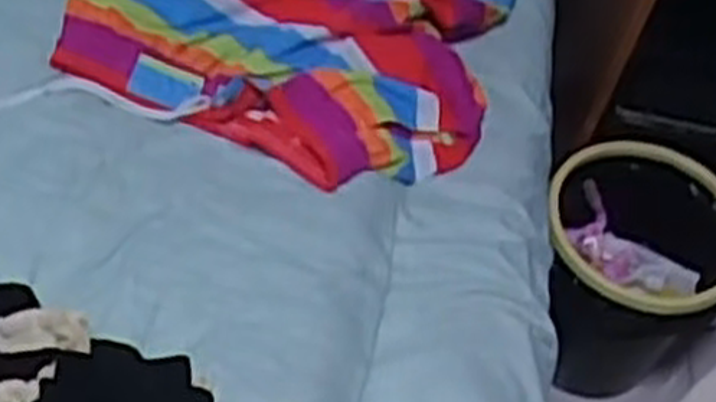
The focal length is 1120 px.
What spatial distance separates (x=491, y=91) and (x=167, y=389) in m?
0.57

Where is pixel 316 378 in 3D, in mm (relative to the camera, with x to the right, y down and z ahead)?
(-38, 163, 1030)

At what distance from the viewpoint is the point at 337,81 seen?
1222 millimetres

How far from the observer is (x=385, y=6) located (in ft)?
4.18

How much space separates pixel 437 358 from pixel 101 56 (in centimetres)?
46.3

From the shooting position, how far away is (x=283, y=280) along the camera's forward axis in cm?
108.6

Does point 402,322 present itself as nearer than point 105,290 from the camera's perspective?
No

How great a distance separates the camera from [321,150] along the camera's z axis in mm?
1152

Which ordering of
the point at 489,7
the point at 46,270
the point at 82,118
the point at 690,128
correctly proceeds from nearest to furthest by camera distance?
1. the point at 46,270
2. the point at 82,118
3. the point at 489,7
4. the point at 690,128

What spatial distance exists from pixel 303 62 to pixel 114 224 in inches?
11.43

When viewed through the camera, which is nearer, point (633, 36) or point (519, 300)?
point (519, 300)

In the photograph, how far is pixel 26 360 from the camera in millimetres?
907

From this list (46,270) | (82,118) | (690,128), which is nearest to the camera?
(46,270)

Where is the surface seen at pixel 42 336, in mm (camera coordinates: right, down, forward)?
(-262, 113, 922)

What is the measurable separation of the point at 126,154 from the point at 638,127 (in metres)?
0.75

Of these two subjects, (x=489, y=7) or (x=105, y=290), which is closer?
(x=105, y=290)

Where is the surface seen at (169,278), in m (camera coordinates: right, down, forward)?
(-0.178, 0.074, 1.055)

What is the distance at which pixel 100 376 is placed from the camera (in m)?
0.90

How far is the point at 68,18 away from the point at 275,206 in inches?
11.47

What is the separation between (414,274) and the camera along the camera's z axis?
117.1 centimetres

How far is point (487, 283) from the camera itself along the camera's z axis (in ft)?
3.91

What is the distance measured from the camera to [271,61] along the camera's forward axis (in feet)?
3.98

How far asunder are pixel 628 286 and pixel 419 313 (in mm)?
540
